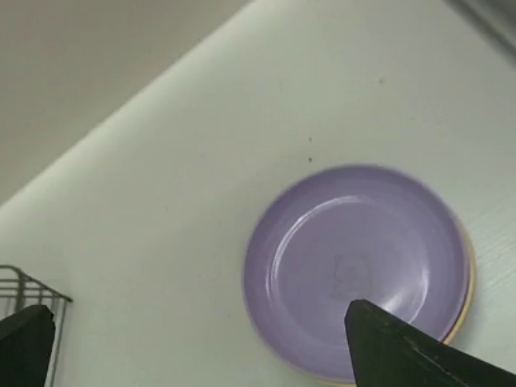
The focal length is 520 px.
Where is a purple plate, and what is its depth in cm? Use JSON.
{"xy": [353, 232], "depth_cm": 49.5}
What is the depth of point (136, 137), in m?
0.673
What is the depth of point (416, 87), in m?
0.519
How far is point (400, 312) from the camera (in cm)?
45.8
